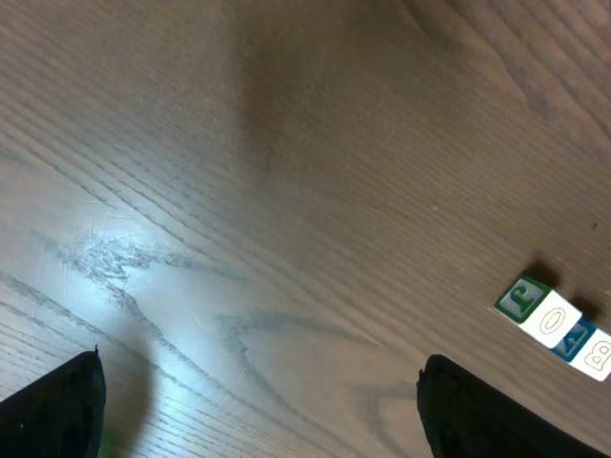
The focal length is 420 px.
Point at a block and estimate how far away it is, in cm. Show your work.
Pixel: (532, 305)
Opposite edges: (522, 330), (553, 291)
Apparent size = √((553 - 522)² + (330 - 291)²) = 50 px
Real size ≈ 3.1 cm
Distance = focal length · real size / apparent size = 420 · 3.1 / 50 = 26.0 cm
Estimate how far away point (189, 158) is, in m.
0.243
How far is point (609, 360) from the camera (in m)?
0.269
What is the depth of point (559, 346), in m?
0.264
